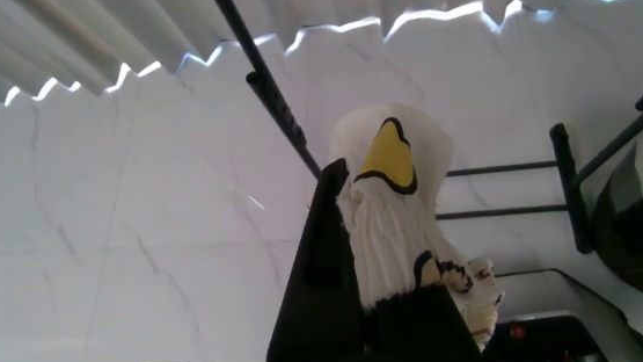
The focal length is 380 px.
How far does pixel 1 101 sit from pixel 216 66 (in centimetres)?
112.6

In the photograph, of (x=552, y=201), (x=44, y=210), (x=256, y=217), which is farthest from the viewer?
(x=44, y=210)

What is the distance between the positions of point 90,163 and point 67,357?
2.446 feet

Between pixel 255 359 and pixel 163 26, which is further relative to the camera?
pixel 163 26

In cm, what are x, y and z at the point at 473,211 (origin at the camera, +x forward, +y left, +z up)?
(116.5, -47.2, -9.6)

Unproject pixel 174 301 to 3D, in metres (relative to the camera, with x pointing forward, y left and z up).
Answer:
(1.263, 0.499, -0.408)

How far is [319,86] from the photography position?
4.742 feet

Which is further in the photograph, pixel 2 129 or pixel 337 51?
pixel 2 129

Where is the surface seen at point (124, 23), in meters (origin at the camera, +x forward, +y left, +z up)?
(1.381, 0.736, 0.588)

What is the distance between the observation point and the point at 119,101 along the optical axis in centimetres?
162.9

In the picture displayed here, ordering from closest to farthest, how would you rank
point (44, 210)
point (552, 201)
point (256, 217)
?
point (552, 201) → point (256, 217) → point (44, 210)

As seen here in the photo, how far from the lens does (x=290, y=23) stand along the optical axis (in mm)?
1471

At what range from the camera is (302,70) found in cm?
148.6

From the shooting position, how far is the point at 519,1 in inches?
54.38

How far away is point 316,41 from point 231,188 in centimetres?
68.7

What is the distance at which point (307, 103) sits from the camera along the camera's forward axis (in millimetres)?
1430

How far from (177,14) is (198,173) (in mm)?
609

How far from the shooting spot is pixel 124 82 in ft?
5.446

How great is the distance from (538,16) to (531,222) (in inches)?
30.11

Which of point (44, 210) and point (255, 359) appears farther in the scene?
point (44, 210)

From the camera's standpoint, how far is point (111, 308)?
1.298m

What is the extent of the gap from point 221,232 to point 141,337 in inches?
16.90

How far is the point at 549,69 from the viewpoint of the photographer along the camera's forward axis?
127.4cm
